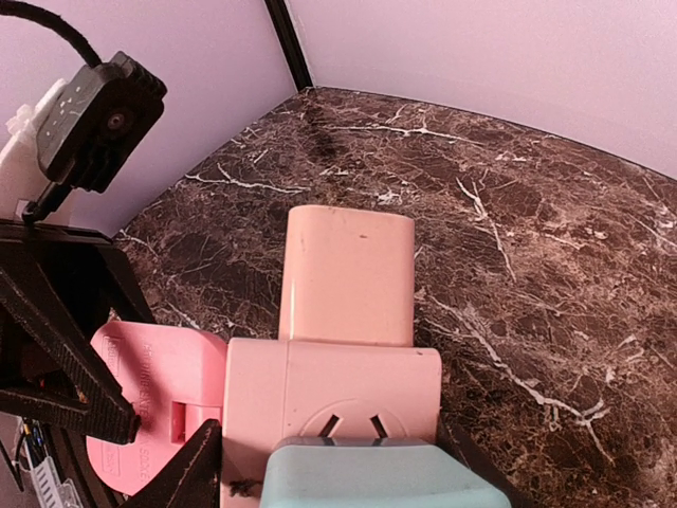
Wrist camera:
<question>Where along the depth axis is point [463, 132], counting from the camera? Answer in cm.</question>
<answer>50.1</answer>
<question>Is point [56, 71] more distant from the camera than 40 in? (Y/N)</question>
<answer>N</answer>
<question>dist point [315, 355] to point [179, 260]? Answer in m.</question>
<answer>0.442</answer>
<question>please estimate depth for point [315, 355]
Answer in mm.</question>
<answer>90</answer>
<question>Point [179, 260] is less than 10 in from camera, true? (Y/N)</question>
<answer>N</answer>
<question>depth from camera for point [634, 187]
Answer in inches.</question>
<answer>13.6</answer>
